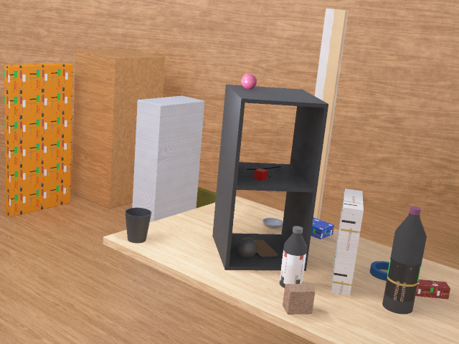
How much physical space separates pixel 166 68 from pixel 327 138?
2104mm

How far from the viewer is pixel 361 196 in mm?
1902

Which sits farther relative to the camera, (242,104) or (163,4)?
(163,4)

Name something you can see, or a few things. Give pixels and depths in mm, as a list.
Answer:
- cup (137, 224): 2065 mm

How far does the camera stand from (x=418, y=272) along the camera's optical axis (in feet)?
5.740

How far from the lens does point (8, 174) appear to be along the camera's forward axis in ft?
13.107

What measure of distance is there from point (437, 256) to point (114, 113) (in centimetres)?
238.5

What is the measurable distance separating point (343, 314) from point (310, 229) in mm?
322

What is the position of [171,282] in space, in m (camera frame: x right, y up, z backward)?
(-0.322, -0.606, -3.366)

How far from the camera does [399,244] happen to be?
5.679ft

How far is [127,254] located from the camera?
2.058 meters

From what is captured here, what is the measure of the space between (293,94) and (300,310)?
0.688m

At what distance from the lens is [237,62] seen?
16.037ft

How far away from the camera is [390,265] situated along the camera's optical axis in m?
1.772

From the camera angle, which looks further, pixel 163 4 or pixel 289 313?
pixel 163 4

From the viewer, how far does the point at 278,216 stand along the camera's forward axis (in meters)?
2.483

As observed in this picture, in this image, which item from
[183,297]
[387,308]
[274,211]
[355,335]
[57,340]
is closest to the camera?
[355,335]

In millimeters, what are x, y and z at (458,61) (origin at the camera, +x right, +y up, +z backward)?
(1739, 841, -4644)
